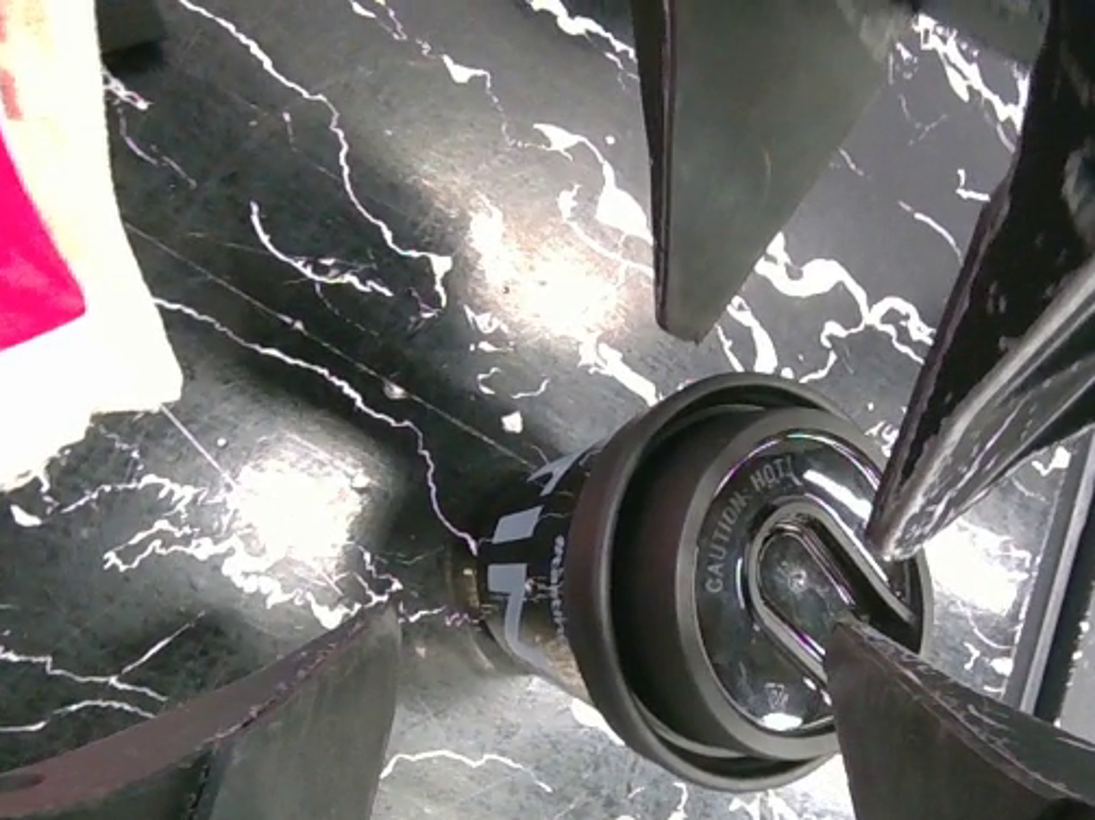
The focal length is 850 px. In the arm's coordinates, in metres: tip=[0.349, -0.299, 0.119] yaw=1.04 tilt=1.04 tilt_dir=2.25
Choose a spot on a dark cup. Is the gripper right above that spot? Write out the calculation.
Dark cup: pixel (671, 570)
Going straight down, the gripper lands at: (595, 637)
Gap right in the picture ≈ 0.009 m
Gap up in the picture ≈ 0.012 m
Picture right, in the arm's axes = (cos(yaw), sin(yaw)) = (cos(1.04), sin(1.04)) = (0.506, 0.862)
Picture up, in the arm's axes = (-sin(yaw), cos(yaw)) = (-0.862, 0.506)
Move = gap right · picture right + gap up · picture up = 0.009 · (0.506, 0.862) + 0.012 · (-0.862, 0.506) = (-0.006, 0.014) m
Goal = tip + move = (0.349, -0.299) + (-0.006, 0.014) = (0.343, -0.285) m
Length of the move = √((-0.006)² + 0.014²) = 0.015 m
Lined up (within 0.02 m)? 0.015 < 0.02, so yes
